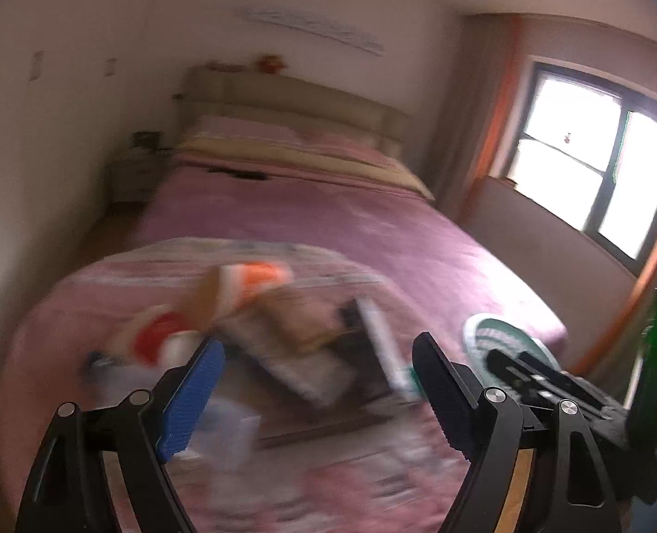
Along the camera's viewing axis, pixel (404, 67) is 206cm out.
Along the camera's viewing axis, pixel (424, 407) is 28cm out.
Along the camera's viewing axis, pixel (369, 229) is 120cm out.
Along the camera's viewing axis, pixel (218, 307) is 25cm out.
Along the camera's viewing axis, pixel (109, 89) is 115cm out.
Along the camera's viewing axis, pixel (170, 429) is 6cm out.
